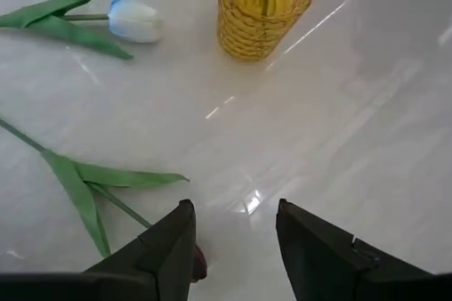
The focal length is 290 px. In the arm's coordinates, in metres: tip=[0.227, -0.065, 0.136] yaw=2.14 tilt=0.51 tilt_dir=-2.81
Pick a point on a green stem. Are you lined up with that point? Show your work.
Green stem: pixel (95, 186)
Where the gripper would land: (202, 208)
Gap right in the picture ≈ -0.089 m
Gap up in the picture ≈ 0.018 m
Picture right, in the arm's axes = (cos(yaw), sin(yaw)) = (cos(2.14), sin(2.14)) = (-0.539, 0.842)
Picture up, in the arm's axes = (-sin(yaw), cos(yaw)) = (-0.842, -0.539)
Move = gap right · picture right + gap up · picture up = -0.089 · (-0.539, 0.842) + 0.018 · (-0.842, -0.539) = (0.033, -0.085) m
Goal = tip + move = (0.227, -0.065) + (0.033, -0.085) = (0.260, -0.150) m
Length of the move = √(0.033² + (-0.085)²) = 0.091 m
Lined up (within 0.02 m)? 0.091 ≥ 0.02, so no
